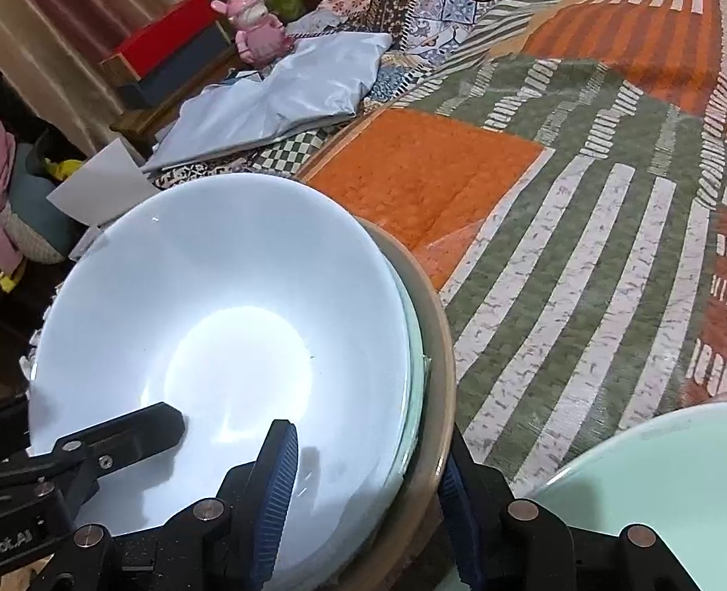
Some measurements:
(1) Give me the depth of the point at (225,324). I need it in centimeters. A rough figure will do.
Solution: 16
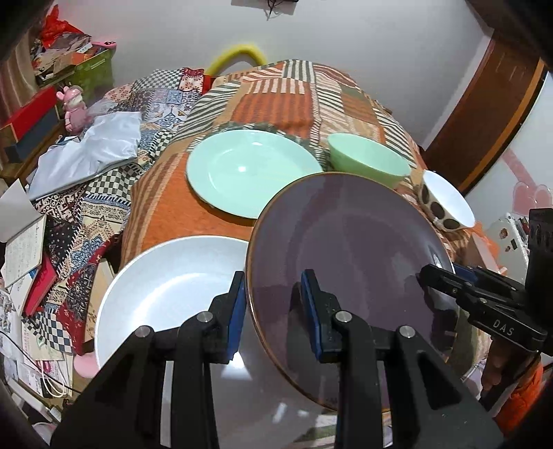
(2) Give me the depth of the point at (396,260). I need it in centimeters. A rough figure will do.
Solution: 16
